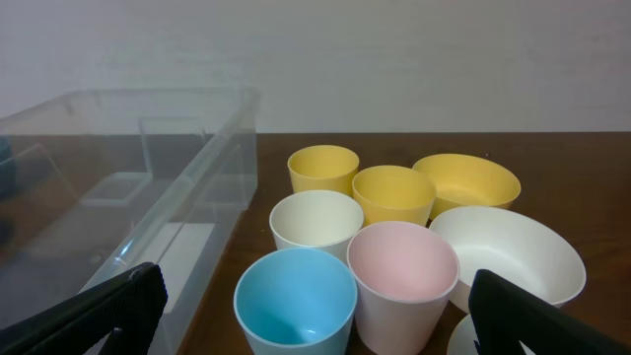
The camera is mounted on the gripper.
Input: To close the gap between the light blue cup @ <297, 300> and the pink cup @ <403, 282> by moving only the light blue cup @ <297, 300>, which way should the arm slide it in the image, left or right?
Output: right
Input: Does a push to the left in the image carry the pink cup @ <403, 282> away from or toward the light blue cup @ <297, 300>?
Output: toward
